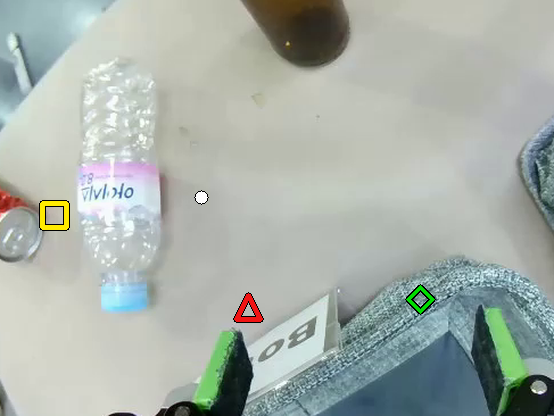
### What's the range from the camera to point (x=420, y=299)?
0.158 m, roughly.

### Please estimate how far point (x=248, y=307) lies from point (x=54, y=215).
It comes to 0.194 m.

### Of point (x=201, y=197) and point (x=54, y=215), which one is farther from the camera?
Point (x=54, y=215) is deeper.

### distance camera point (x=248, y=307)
Estimated at 0.259 m.

